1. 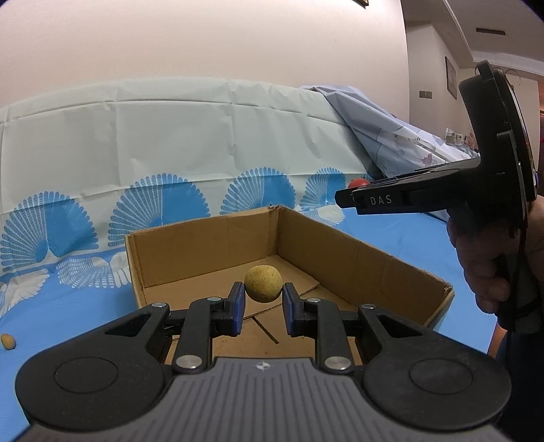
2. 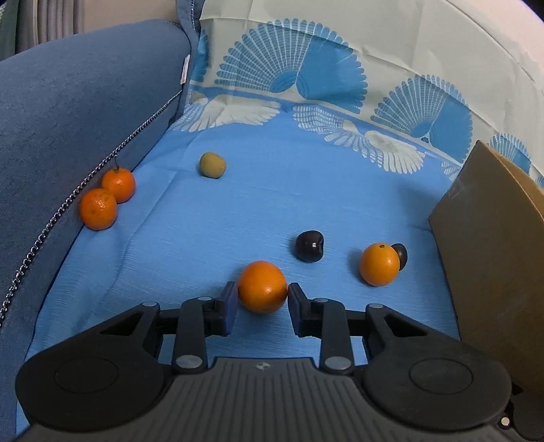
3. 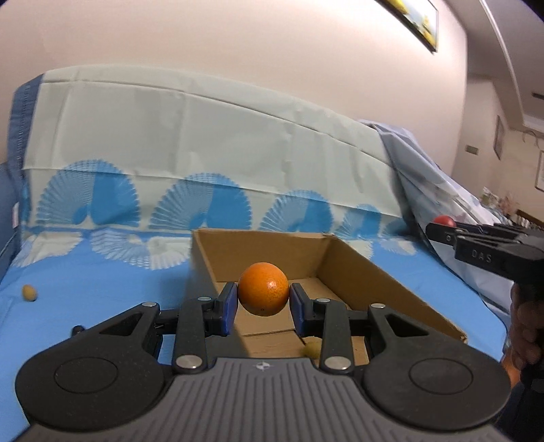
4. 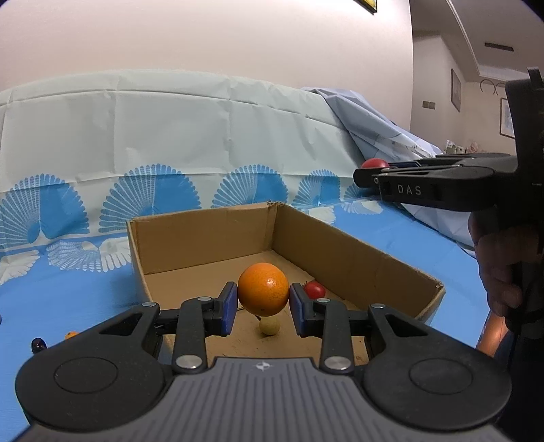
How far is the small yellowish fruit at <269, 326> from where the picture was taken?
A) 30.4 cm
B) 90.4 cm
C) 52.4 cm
A)

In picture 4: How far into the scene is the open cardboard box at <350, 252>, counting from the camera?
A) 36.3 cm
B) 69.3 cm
A)

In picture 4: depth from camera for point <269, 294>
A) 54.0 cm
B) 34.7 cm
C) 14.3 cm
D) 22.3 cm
C)

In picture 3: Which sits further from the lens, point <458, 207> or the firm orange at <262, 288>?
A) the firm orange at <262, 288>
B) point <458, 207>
B)

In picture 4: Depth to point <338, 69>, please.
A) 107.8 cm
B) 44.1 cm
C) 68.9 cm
A)

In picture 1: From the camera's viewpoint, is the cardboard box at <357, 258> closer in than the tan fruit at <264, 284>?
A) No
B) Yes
A)

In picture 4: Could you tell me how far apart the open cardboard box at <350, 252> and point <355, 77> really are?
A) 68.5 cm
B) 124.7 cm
B)

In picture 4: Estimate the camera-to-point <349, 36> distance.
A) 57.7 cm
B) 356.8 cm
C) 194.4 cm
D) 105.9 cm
D)

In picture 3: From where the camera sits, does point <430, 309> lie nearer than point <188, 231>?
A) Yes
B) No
A)

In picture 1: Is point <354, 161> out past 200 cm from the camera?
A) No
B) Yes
A)

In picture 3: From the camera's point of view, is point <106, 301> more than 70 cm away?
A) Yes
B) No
B)

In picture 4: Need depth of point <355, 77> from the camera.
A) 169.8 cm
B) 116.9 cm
B)

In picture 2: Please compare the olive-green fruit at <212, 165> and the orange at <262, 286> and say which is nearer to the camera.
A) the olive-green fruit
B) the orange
B)

